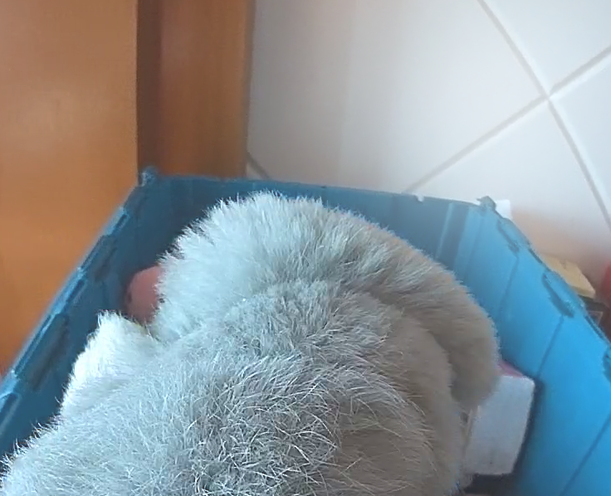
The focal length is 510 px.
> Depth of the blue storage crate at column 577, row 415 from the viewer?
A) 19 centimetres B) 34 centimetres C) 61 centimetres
B) 34 centimetres
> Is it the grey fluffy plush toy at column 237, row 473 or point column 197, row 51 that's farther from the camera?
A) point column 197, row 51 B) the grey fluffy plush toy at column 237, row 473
A) point column 197, row 51
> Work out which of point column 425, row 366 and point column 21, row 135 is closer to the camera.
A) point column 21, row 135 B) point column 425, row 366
B) point column 425, row 366
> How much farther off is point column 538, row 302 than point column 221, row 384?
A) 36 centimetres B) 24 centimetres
A) 36 centimetres
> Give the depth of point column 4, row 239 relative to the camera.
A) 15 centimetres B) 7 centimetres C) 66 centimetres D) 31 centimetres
C) 66 centimetres
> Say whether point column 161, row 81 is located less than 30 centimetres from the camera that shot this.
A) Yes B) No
B) No
